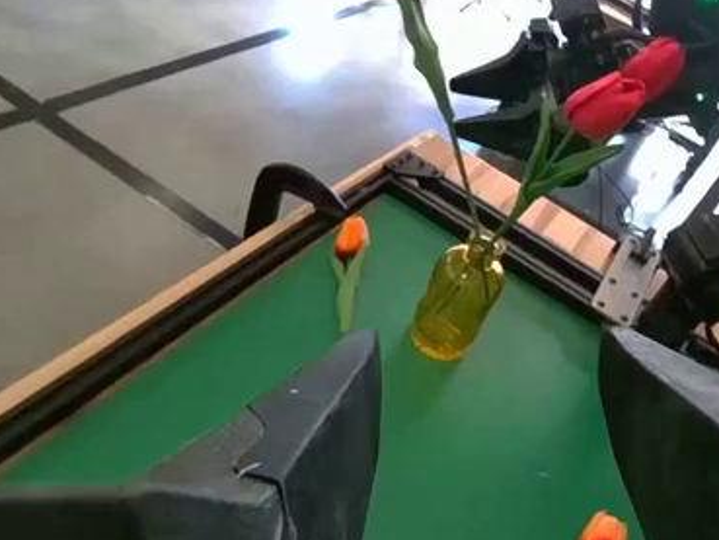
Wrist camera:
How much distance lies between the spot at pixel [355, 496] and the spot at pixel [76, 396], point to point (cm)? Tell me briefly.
Close to 44 cm.
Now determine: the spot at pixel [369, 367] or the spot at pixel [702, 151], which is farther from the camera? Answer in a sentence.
The spot at pixel [702, 151] is deeper.
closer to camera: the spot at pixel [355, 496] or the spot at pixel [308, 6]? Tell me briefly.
Should be the spot at pixel [355, 496].
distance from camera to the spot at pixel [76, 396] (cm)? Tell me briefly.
Roughly 48 cm from the viewpoint.
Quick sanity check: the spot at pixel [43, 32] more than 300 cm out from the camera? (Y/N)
N
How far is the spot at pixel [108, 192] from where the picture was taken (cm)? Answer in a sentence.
It's roughly 189 cm from the lens.
